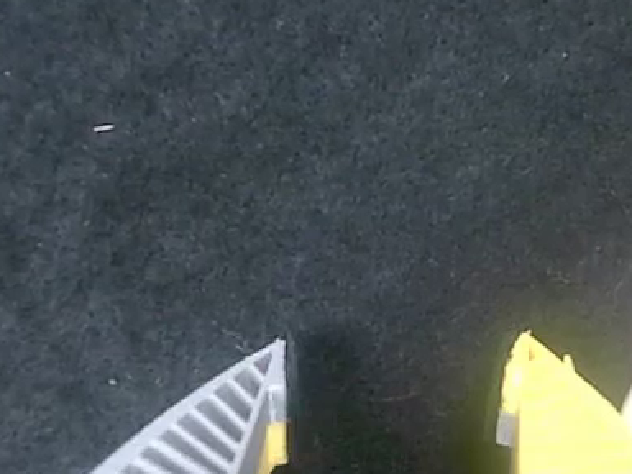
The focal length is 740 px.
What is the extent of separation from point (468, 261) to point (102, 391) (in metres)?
0.068

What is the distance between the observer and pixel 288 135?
132 millimetres

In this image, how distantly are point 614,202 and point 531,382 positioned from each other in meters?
0.043

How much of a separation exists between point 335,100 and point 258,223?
0.026 metres

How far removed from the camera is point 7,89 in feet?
0.430

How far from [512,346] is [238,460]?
5.9cm

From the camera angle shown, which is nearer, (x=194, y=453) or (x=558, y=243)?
(x=194, y=453)

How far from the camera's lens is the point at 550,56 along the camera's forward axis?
0.133 m

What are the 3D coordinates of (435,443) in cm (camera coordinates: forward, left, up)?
(13.4, -2.2, -3.8)

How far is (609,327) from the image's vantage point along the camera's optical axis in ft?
0.442

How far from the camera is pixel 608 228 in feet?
0.440

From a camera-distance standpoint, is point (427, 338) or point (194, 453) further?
point (427, 338)

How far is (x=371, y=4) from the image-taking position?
132 mm

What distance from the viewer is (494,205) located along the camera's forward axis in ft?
0.438

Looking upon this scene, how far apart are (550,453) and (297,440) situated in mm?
52

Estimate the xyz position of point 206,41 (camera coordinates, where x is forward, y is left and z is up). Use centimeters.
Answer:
(13.2, 1.9, 3.4)

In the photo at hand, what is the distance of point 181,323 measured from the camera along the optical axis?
13.3 cm

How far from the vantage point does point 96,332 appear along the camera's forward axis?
5.21 inches

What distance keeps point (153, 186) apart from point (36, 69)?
27 mm

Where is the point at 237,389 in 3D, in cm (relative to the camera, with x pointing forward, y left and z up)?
(10.6, 1.1, -2.2)
